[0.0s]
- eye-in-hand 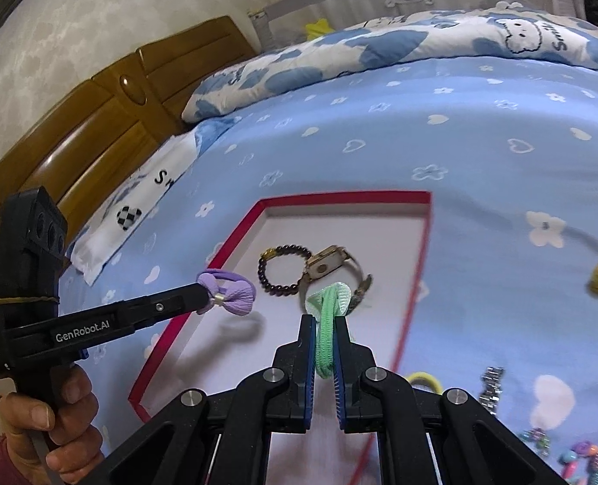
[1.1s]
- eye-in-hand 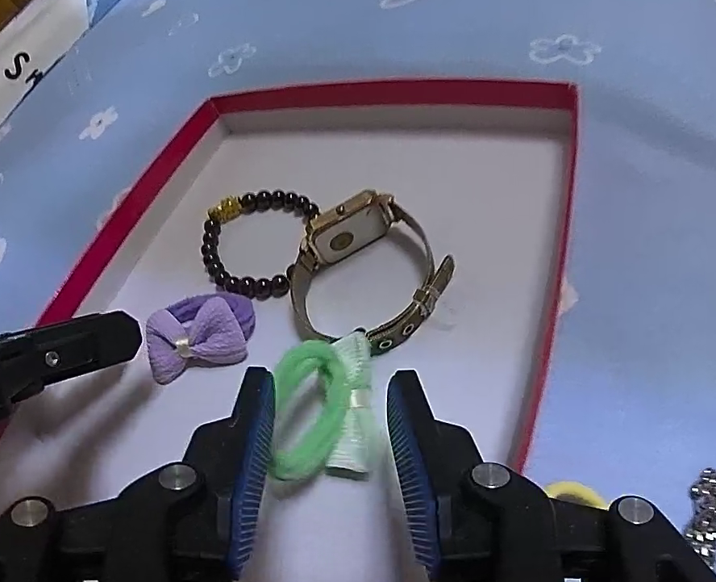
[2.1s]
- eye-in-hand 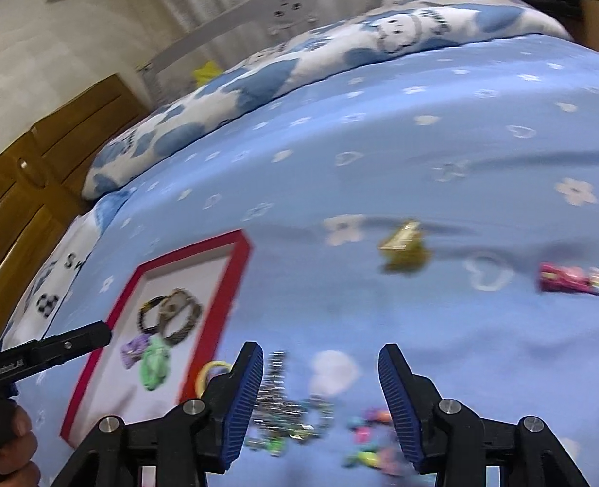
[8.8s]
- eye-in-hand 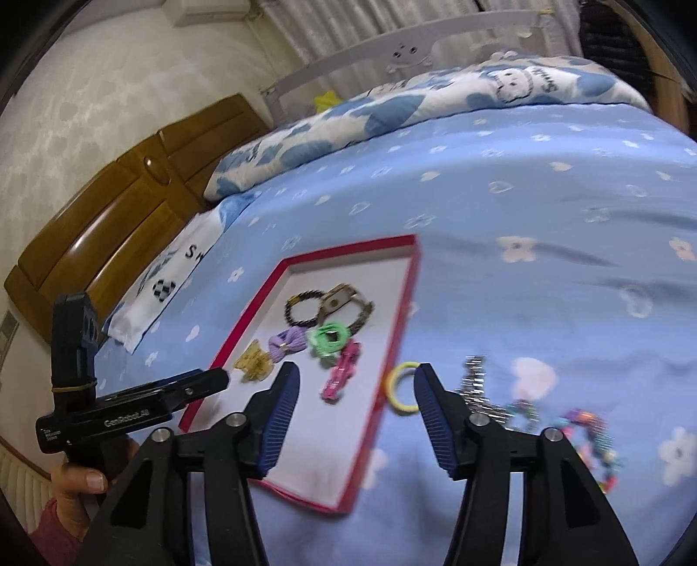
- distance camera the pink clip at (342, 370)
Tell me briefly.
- That's 0.225 m.
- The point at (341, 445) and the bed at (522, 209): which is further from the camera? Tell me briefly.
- It would be the bed at (522, 209).
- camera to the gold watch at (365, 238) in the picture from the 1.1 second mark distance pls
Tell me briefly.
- Roughly 0.202 m from the viewpoint.
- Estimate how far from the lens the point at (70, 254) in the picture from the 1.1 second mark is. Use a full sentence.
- The camera is 0.277 m from the point at (70, 254) in the picture from the 1.1 second mark.
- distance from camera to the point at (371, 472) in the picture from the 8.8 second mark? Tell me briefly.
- Roughly 0.159 m from the viewpoint.
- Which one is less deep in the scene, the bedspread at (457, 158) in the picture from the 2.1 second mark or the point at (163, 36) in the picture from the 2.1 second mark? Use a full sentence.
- The bedspread at (457, 158) in the picture from the 2.1 second mark sits closer.
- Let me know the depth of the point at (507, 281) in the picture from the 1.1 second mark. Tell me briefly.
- Roughly 0.174 m.
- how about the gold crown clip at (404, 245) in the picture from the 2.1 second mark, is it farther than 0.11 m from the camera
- yes
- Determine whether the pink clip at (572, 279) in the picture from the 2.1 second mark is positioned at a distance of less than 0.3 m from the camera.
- yes
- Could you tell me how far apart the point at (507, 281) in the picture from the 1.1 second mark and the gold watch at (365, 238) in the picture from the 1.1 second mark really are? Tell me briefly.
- ~0.061 m
